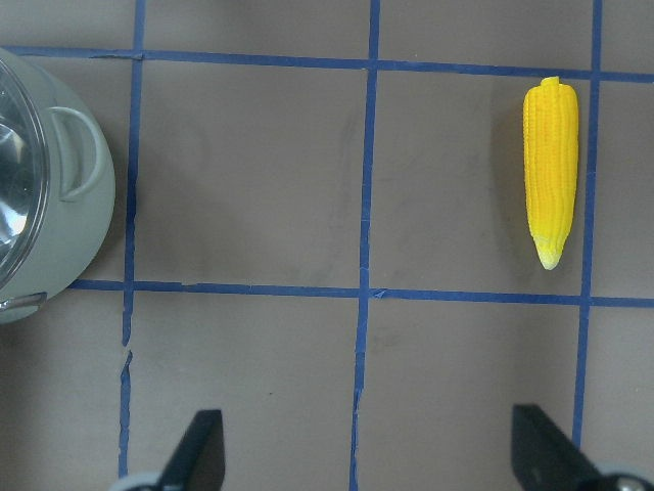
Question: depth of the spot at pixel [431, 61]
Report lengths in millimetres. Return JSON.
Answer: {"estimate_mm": 489}

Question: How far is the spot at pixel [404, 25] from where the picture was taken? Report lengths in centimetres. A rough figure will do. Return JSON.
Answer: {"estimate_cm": 49}

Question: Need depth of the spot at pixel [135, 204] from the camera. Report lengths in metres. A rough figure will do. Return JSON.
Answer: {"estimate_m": 0.49}

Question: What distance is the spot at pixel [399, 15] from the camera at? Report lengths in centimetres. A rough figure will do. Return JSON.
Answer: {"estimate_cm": 49}

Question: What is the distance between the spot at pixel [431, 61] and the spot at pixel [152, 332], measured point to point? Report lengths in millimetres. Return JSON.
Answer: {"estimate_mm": 403}

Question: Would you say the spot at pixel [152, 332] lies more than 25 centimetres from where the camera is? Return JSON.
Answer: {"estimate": true}

